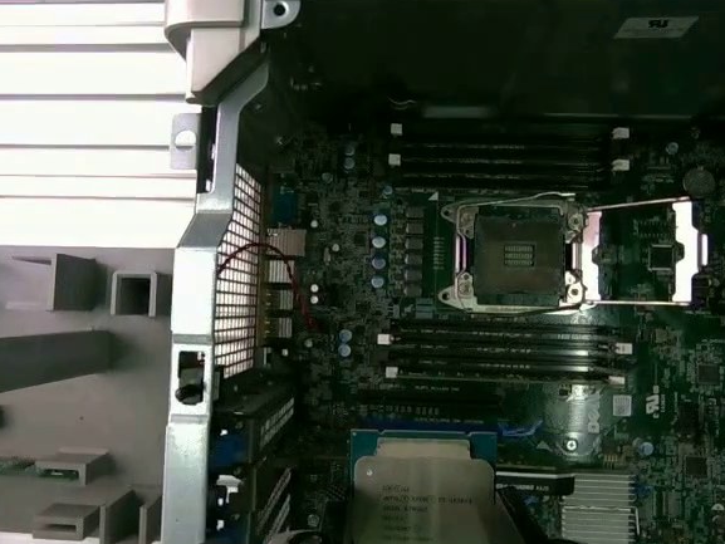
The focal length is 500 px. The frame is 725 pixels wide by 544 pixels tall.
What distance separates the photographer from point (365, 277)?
330mm

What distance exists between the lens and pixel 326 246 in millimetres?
333

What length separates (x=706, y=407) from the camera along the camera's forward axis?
31.3 centimetres

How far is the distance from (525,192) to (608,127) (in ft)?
0.225

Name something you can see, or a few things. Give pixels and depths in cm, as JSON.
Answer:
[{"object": "cpu", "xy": [419, 505], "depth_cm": 13.9}, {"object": "motherboard", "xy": [370, 287], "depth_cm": 33.0}]

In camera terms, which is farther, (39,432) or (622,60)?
(39,432)

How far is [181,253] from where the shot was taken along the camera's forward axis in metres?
0.187

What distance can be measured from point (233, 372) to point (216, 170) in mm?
109

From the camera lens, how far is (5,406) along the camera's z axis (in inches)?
13.93

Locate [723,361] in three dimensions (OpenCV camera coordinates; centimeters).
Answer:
(23.0, 5.7, 31.5)

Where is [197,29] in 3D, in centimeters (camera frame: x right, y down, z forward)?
(-6.5, -9.6, 19.7)

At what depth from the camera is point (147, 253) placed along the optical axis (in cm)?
35.7

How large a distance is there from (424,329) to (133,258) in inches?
8.43

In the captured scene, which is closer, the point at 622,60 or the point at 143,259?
the point at 622,60

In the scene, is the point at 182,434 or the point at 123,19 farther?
the point at 123,19

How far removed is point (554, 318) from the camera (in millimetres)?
321

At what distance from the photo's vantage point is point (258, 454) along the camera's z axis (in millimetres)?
229

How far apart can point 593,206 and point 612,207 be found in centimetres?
1.2
